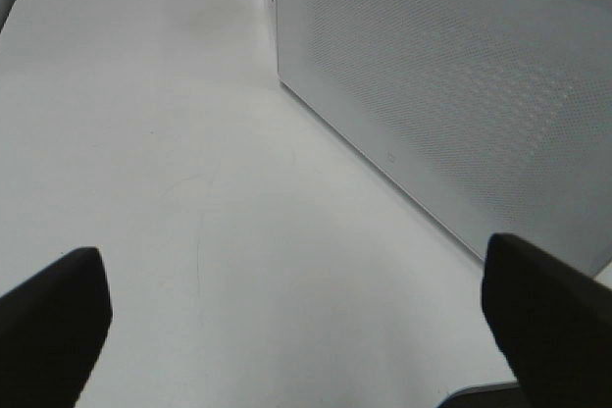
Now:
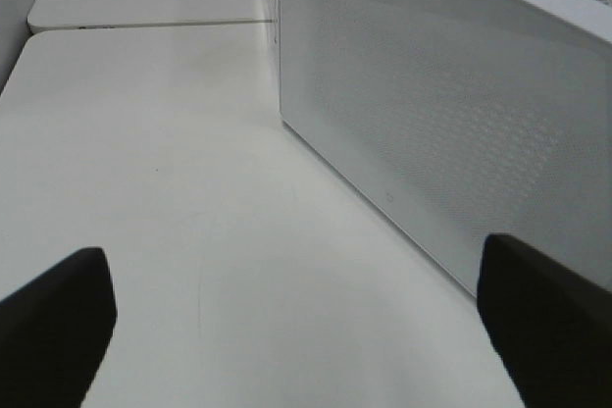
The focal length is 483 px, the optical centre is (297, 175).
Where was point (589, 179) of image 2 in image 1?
[600, 135]
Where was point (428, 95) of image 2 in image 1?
[433, 51]
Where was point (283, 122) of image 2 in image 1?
[282, 83]
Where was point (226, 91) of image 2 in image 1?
[222, 53]
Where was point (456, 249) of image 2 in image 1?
[459, 209]
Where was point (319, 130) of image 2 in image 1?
[319, 92]
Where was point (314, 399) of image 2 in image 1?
[318, 357]
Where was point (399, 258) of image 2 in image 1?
[401, 219]
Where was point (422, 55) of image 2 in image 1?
[428, 8]
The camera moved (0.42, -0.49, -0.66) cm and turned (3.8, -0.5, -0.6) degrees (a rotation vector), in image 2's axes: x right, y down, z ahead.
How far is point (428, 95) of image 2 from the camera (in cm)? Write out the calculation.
In image 1: (433, 51)
Lens distortion: small
Without the rotation = (433, 51) rotated by (-3.8, 0.5, 0.6) degrees = (437, 86)
Parallax in x = 437 - 428 = 9 px, too small to triangulate
Depth ≈ 34.7 cm
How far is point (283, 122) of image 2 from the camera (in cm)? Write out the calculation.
In image 1: (282, 83)
Lens distortion: small
Without the rotation = (282, 83) rotated by (-3.8, 0.5, 0.6) degrees = (287, 116)
Parallax in y = 116 - 122 = -6 px, too small to triangulate
Depth ≈ 56.6 cm
